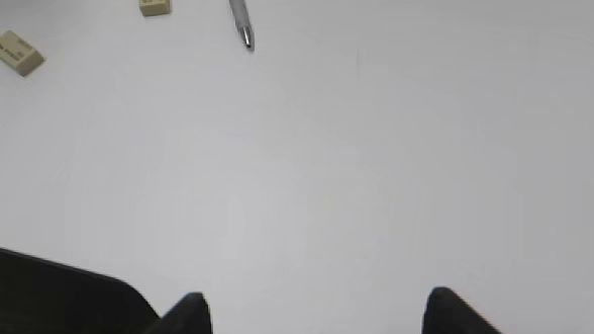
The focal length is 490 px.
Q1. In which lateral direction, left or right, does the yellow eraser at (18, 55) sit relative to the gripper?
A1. Left

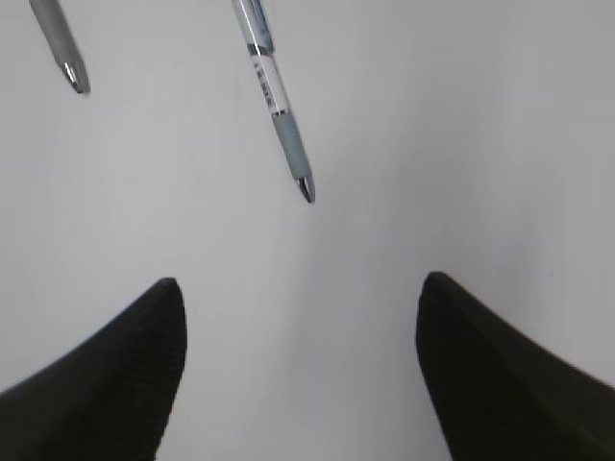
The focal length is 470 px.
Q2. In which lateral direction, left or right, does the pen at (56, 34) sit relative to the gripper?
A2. Left

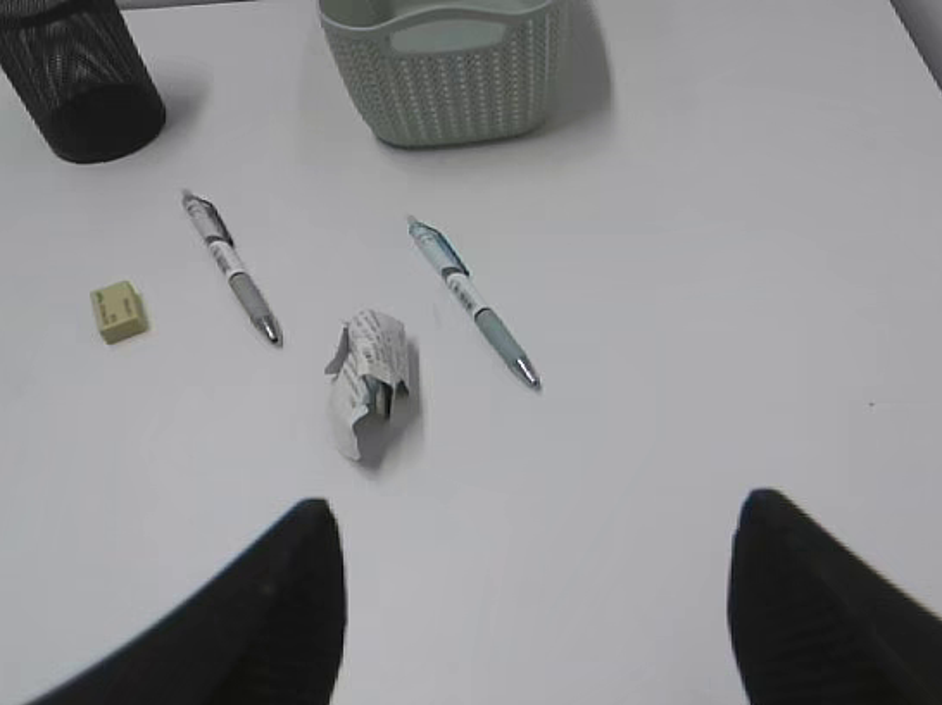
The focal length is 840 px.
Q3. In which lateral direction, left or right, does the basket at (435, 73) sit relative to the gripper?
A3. Left

